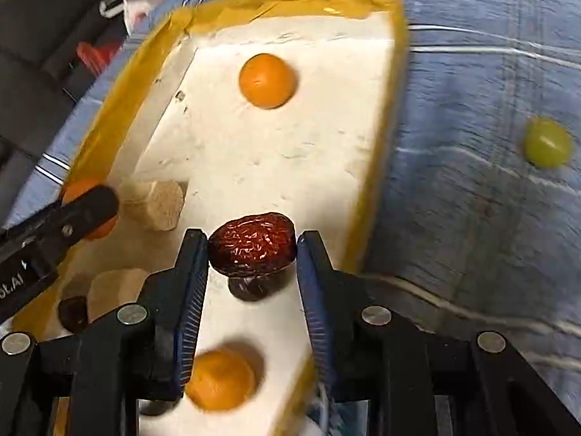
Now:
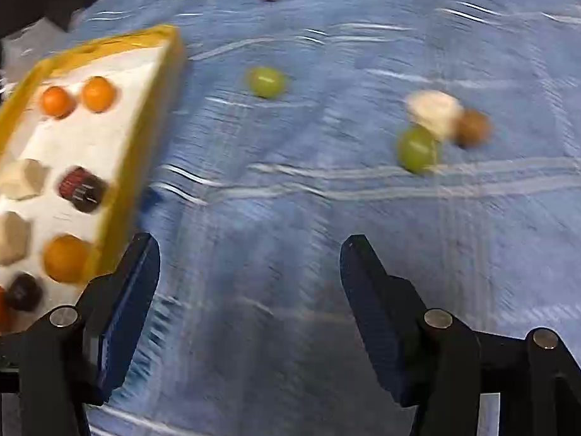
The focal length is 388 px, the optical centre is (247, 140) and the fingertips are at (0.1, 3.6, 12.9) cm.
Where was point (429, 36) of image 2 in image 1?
out of view
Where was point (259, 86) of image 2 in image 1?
[539, 151]
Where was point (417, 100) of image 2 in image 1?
out of view
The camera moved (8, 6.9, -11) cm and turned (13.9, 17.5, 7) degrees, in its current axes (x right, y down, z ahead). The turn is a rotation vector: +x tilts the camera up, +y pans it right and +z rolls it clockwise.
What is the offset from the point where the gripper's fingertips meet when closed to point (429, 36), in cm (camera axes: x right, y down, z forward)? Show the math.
Match in image 1: out of view, so can't triangulate
Estimated depth ≈ 26.8 cm
Right of the camera ≈ 14.0 cm
Down from the camera ≈ -8.0 cm
From the fingertips = (right, down, depth) − fingertips = (14.0, -8.0, 26.8) − (0.1, 3.6, 12.9) = (13.9, -11.6, 13.9) cm
Is that point where the fingertips would close? no
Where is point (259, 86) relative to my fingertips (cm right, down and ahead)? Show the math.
Match in image 1: (539, 151)
Lens distortion: too large to triangulate
Estimated depth ≈ 28.1 cm
Right of the camera = (x − centre x) × depth / focal length = (259 − 247) × 28.1 / 388 = 0.9 cm
Down from the camera = (y − centre y) × depth / focal length = (86 − 140) × 28.1 / 388 = -3.9 cm
From the fingertips = (right, down, depth) − fingertips = (0.9, -3.9, 28.1) − (0.1, 3.6, 12.9) = (0.8, -7.5, 15.2) cm
Is that point where the fingertips would close? no
